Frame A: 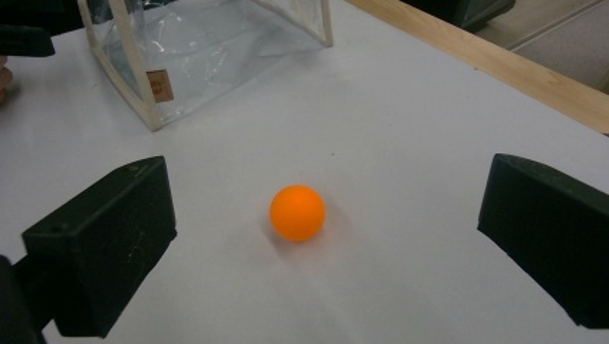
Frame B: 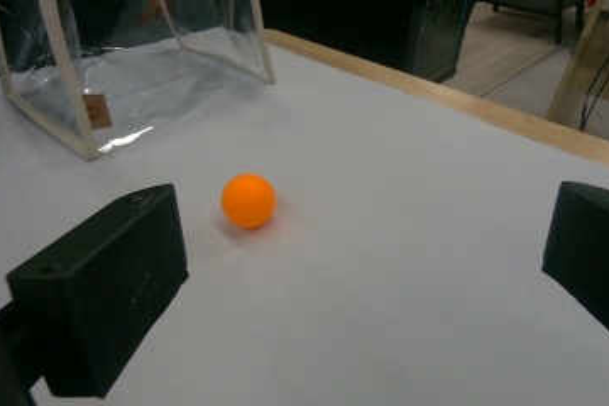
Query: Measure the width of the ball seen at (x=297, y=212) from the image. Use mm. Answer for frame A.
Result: 39
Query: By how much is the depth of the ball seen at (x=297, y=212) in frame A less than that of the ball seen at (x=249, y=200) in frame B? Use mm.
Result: 52
